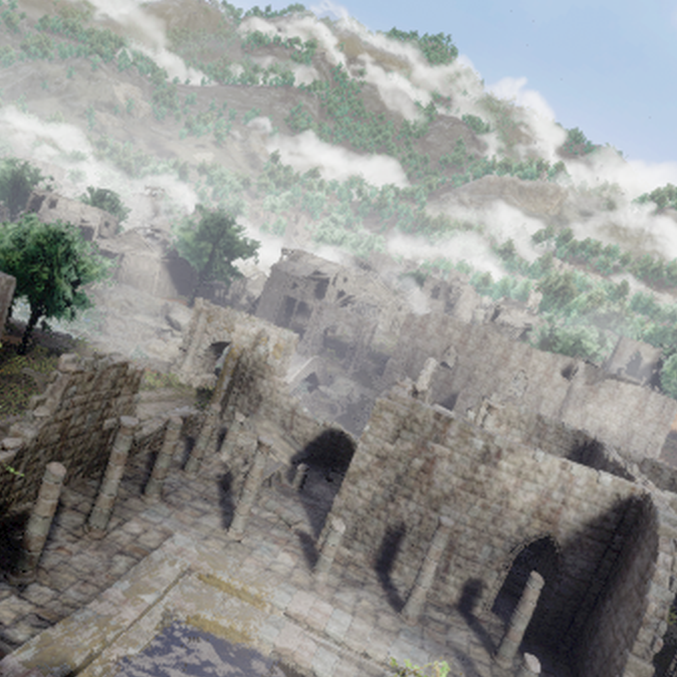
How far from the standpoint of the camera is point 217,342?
47271mm

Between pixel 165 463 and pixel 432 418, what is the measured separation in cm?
1015

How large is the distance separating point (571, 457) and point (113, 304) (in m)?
60.9

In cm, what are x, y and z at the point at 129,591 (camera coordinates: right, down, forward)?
(-589, 722, 1817)

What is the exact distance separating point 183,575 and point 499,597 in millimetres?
13616

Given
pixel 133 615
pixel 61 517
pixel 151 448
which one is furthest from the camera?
pixel 151 448

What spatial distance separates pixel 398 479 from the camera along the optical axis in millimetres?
24904

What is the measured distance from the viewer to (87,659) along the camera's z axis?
49.8 ft

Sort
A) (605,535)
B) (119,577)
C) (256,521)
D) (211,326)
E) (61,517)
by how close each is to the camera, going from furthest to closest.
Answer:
1. (211,326)
2. (256,521)
3. (605,535)
4. (61,517)
5. (119,577)

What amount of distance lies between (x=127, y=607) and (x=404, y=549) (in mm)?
11285

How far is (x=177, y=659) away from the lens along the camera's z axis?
668 inches

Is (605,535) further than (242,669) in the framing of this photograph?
Yes

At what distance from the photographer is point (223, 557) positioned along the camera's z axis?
2130cm

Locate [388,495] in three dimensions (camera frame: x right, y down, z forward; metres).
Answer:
(2.00, 6.24, 25.04)

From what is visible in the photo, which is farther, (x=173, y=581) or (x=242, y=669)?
(x=173, y=581)

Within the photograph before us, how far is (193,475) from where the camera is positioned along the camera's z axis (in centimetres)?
2765

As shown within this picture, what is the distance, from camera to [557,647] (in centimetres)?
2367

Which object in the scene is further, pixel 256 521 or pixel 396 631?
pixel 256 521

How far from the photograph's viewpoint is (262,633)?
62.7 feet

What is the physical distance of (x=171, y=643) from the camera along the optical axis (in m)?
17.5

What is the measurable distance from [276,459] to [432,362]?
11354 mm

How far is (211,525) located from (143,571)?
16.2ft

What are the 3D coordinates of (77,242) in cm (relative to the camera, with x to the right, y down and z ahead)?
(-1559, -563, 3926)
